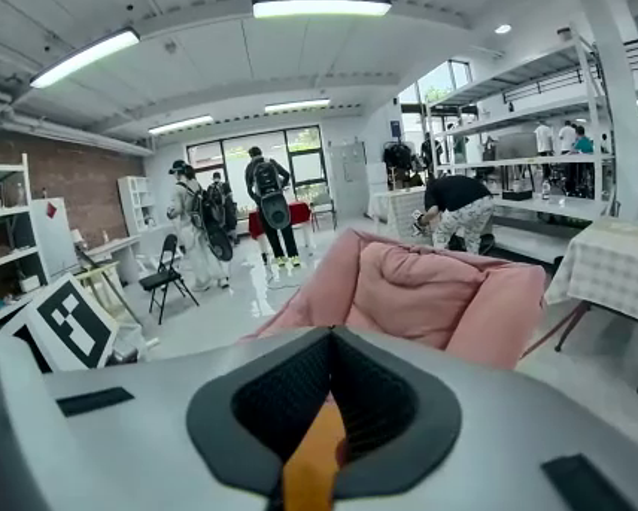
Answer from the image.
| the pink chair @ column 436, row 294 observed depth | 44.4 centimeters. |
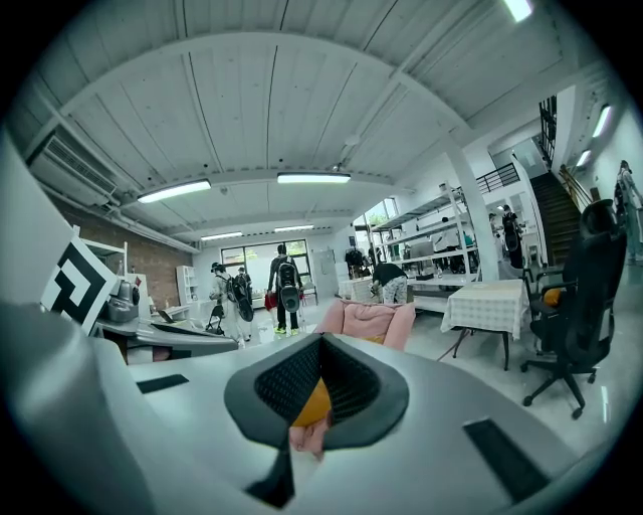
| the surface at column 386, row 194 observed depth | 335.7 centimeters. |
